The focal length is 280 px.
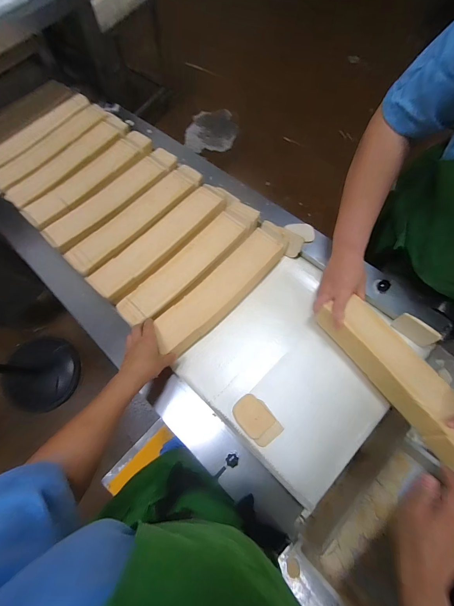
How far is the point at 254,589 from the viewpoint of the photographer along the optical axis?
0.740ft

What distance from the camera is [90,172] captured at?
76.2 centimetres

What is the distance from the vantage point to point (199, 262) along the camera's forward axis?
2.033 ft

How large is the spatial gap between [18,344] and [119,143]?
1229mm

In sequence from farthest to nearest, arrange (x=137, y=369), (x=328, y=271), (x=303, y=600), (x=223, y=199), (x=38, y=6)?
(x=303, y=600) → (x=38, y=6) → (x=223, y=199) → (x=328, y=271) → (x=137, y=369)

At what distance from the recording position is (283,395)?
22.58 inches

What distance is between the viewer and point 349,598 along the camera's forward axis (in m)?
1.06

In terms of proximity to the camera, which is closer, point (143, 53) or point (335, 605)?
point (335, 605)

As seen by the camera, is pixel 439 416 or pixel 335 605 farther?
pixel 335 605

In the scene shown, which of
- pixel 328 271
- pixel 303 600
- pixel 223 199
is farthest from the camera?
pixel 303 600

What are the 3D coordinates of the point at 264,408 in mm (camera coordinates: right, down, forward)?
(72, 206, 530)

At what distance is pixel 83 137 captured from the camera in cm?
82.6

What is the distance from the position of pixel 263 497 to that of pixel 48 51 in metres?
1.42

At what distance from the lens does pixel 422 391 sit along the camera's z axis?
0.48 meters

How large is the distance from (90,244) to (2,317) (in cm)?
100.9

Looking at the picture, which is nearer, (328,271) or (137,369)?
(137,369)

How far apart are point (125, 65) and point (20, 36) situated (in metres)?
1.48

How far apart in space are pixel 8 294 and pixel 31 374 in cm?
43.8

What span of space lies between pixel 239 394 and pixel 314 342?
190 millimetres

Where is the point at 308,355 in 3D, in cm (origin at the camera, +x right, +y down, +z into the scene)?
(16.8, 11.1, 58.0)

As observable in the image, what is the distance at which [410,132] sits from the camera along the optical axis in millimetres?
460

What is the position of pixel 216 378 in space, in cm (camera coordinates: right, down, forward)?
(-2.5, 16.0, 57.2)

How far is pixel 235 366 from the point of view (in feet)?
1.93
